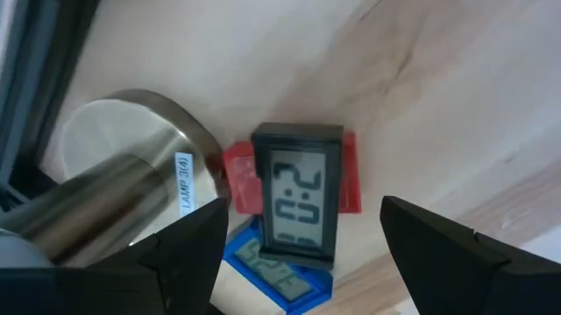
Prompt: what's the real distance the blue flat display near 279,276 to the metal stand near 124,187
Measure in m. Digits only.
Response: 0.097

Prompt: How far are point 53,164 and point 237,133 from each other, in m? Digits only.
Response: 0.150

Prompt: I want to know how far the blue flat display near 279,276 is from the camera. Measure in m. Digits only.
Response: 0.165

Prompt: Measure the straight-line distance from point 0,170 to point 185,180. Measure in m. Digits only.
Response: 0.155

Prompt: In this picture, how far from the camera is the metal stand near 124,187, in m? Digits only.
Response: 0.132

